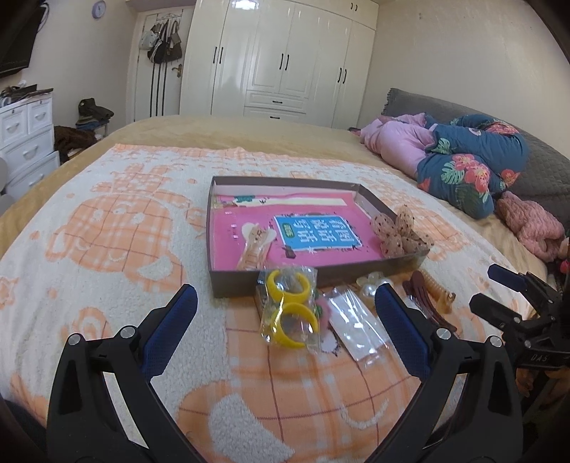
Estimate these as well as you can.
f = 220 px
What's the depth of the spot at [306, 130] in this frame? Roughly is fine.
Around 4ft

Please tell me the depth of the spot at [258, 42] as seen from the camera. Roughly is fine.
Around 6ft

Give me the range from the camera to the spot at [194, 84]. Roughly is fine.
Around 7ft

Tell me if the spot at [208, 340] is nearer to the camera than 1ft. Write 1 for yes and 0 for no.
1

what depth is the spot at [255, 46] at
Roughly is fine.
Around 6ft

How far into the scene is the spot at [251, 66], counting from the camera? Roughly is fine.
Around 7ft

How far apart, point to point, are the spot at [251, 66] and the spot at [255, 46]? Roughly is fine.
Around 1ft

